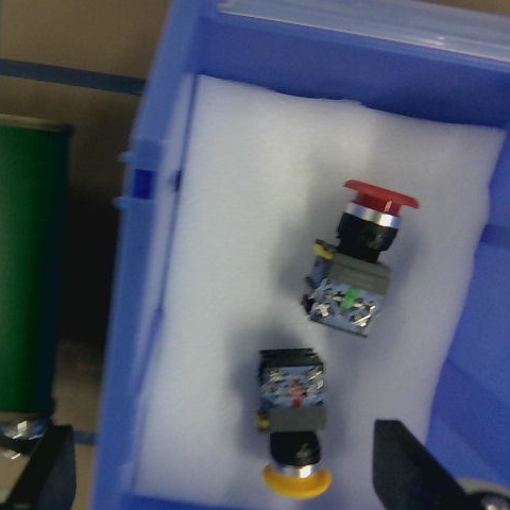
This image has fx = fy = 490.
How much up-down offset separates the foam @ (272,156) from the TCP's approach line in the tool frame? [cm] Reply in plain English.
Approximately 10.2 centimeters up.
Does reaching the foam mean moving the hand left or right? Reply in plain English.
The answer is right.
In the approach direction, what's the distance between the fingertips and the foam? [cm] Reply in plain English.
It's 15.6 centimeters.
